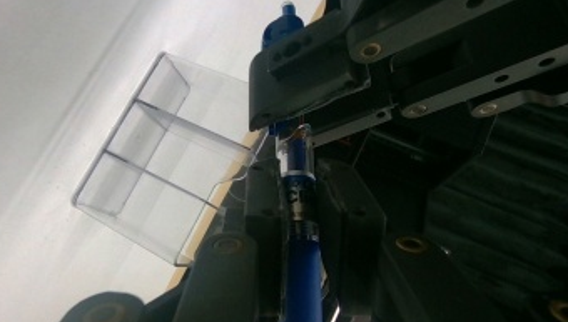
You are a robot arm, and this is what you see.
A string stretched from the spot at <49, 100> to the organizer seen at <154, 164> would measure 0.070 meters.
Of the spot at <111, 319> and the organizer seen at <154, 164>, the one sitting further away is the organizer seen at <154, 164>.
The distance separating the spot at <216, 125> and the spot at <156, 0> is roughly 0.092 meters.
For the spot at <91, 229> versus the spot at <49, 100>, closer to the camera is the spot at <49, 100>.
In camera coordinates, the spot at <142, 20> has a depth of 0.231 meters.
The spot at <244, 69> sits 0.403 meters from the camera.
